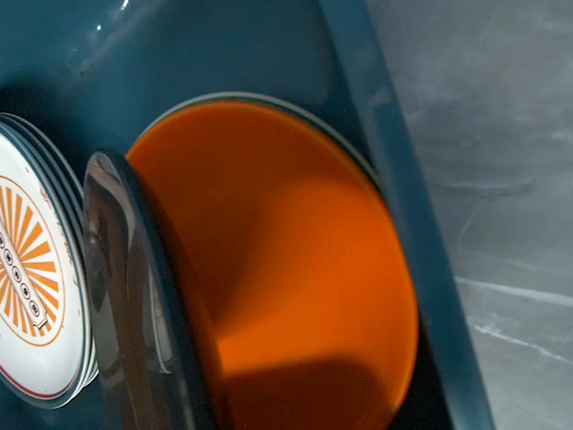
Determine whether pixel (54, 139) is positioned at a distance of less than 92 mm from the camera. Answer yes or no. No.
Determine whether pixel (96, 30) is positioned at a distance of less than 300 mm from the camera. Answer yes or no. Yes.
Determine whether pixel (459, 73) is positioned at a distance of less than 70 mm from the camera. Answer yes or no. No.
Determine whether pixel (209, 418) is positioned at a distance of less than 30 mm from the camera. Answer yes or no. No.
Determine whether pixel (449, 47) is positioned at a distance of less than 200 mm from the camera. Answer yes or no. Yes.
